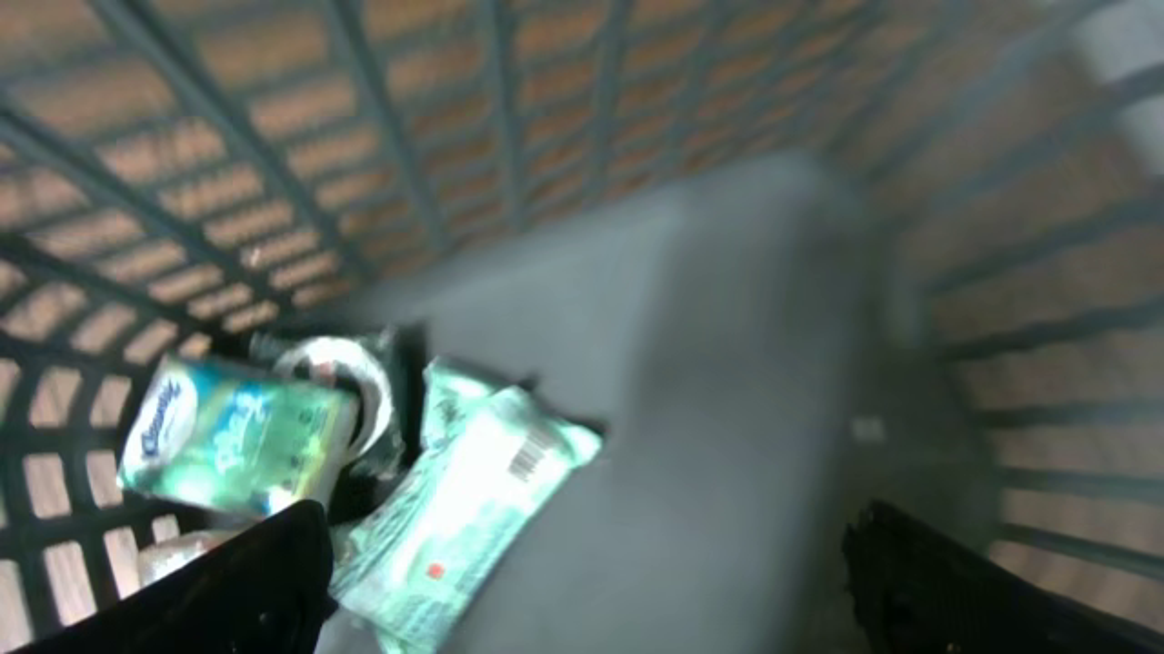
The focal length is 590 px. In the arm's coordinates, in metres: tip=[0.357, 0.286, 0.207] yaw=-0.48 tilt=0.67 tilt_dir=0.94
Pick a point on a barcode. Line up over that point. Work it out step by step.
Barcode: at (528, 456)
Spot straight below the gripper: (537, 480)
Gap right in the picture ~ -0.004 m
Gap up in the picture ~ 0.010 m
Picture right, in the arm's axes = (cos(yaw), sin(yaw)) = (cos(-0.48), sin(-0.48)) = (0.887, -0.462)
Picture up, in the arm's axes = (-sin(yaw), cos(yaw)) = (0.462, 0.887)
Move = gap right * picture right + gap up * picture up = -0.004 * (0.887, -0.462) + 0.010 * (0.462, 0.887) = (0.001, 0.011) m
New position = tip + move = (0.357, 0.286) + (0.001, 0.011) = (0.358, 0.297) m
Distance to move = sqrt(0.001**2 + 0.011**2) = 0.011 m
Lined up before the move (within 0.02 m)? 0.011 < 0.02, so yes
